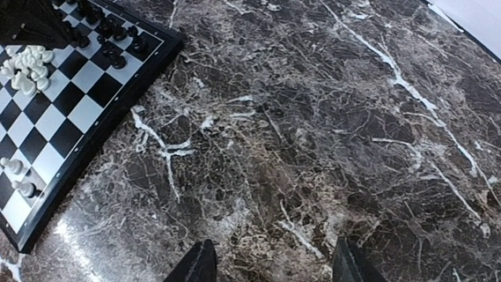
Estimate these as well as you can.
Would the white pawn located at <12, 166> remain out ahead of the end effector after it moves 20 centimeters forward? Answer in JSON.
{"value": false}
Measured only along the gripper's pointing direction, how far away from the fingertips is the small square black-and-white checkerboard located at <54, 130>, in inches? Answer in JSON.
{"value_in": 6.0}
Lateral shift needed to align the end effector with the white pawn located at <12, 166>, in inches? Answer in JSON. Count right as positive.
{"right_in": -10.7}
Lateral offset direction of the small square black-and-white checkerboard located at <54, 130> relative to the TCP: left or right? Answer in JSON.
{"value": "left"}
